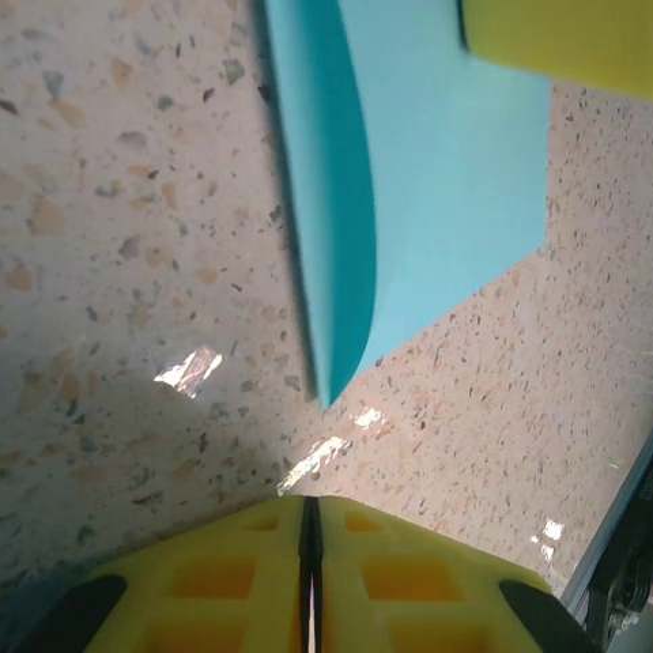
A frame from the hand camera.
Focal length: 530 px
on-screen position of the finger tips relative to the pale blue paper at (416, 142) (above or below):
below
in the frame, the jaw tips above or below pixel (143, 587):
above
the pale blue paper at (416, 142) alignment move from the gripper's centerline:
19 millimetres to the right, 58 millimetres up
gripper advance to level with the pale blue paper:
37 millimetres
